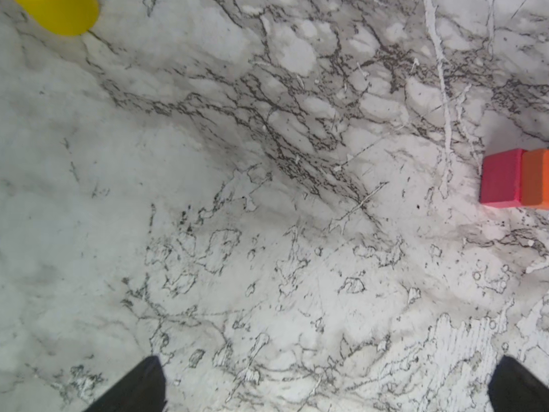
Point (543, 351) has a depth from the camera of 20 cm.
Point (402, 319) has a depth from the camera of 20 cm.
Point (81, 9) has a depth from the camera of 17 cm.
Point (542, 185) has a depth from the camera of 16 cm.
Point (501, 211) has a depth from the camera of 20 cm.
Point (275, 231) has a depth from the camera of 19 cm.
